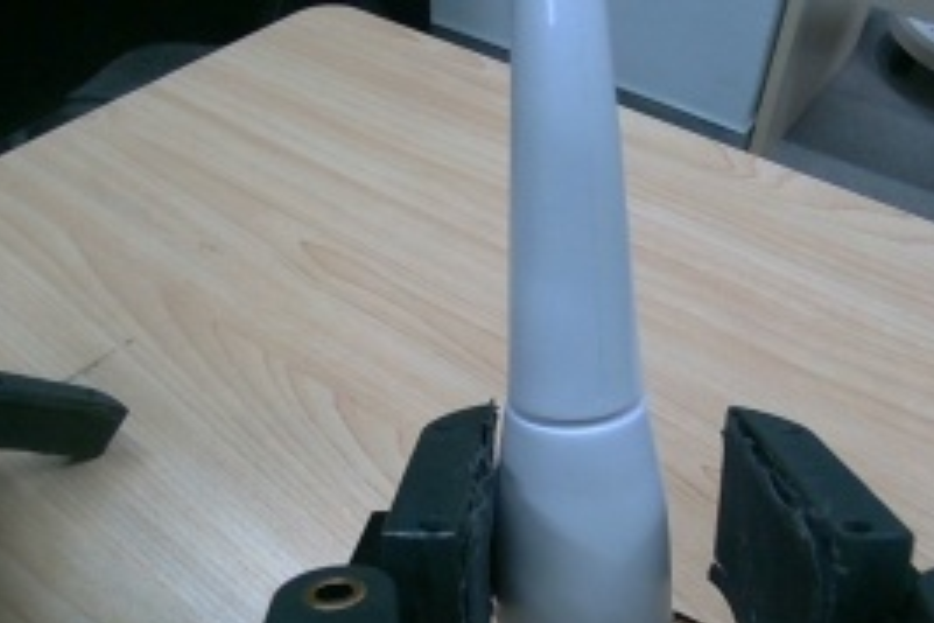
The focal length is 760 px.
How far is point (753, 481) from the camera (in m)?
0.089
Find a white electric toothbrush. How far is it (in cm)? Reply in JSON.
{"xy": [585, 533], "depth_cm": 8.7}
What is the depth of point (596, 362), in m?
0.083
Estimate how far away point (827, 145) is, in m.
1.412
